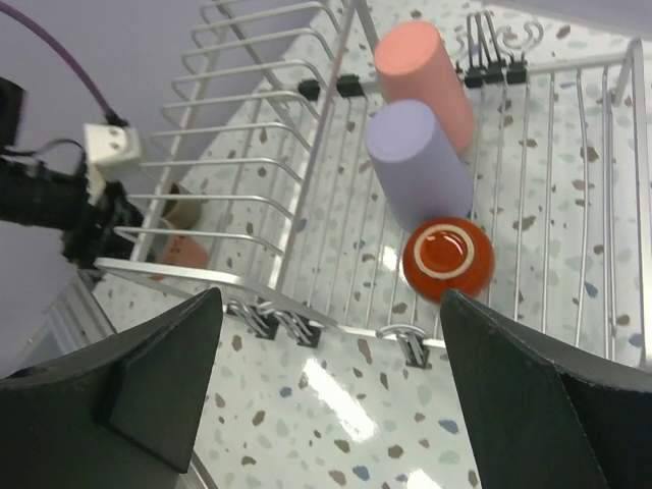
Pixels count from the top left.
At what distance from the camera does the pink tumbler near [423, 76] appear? About 34.8 centimetres.
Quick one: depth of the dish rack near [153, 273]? Approximately 27.6 centimetres.
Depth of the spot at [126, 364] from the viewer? Estimated at 8.2 centimetres.
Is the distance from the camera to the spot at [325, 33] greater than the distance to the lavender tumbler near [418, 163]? Yep
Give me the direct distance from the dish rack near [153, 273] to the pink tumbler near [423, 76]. About 27.3 centimetres apart.
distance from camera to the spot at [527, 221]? It's about 43.0 centimetres away.
